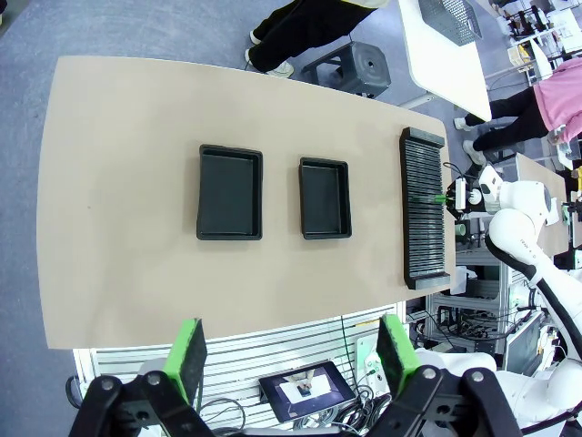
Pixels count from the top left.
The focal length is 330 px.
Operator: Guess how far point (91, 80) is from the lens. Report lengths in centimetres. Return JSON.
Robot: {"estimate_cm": 54.1}
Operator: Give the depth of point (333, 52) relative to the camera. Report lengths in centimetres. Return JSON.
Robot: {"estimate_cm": 162.7}
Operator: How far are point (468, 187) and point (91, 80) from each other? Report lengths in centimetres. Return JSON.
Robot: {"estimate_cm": 91.3}
